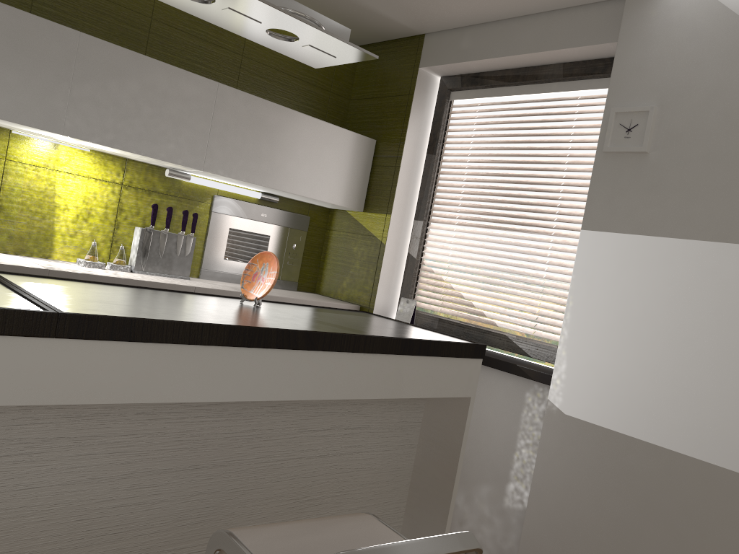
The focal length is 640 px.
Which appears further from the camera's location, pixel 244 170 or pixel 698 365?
pixel 244 170

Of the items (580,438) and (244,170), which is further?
(244,170)

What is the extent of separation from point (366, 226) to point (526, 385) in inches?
54.9

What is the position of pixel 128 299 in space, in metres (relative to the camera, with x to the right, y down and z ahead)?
(-0.66, 0.06, 1.75)

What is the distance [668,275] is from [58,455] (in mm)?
2090

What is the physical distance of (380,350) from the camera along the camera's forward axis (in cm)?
196

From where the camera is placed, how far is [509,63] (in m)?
3.28

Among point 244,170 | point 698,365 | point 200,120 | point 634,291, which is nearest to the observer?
point 698,365

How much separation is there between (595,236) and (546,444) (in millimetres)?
882

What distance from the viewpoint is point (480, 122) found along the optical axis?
3515 millimetres

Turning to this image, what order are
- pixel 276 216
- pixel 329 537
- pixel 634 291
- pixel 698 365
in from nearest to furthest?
pixel 329 537 → pixel 698 365 → pixel 634 291 → pixel 276 216

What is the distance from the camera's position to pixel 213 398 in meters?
1.59

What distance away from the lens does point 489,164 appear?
11986mm

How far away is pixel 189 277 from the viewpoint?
3478mm

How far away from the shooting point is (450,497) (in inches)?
91.3

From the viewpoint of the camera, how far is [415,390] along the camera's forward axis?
210cm

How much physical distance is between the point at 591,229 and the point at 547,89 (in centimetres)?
93

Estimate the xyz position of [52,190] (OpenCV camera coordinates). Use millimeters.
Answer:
(-1465, -398, 2955)

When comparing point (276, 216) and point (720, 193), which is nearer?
point (720, 193)

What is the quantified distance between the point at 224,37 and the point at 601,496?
9.40ft

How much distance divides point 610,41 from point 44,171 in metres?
2.59

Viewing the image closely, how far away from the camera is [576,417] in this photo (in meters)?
2.58

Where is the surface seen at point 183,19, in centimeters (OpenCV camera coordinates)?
(-94, -131, 325)
